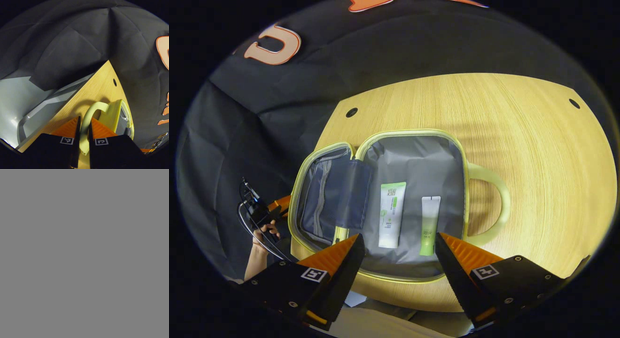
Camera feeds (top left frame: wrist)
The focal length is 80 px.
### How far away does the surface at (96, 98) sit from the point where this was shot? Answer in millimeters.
about 242 millimeters

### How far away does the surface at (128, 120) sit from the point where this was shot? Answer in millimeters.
about 283 millimeters

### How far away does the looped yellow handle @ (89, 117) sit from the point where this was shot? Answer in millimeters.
about 129 millimeters

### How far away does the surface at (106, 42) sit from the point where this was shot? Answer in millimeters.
about 460 millimeters

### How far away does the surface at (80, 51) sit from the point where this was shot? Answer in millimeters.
about 537 millimeters

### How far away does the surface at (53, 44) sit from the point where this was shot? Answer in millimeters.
about 482 millimeters

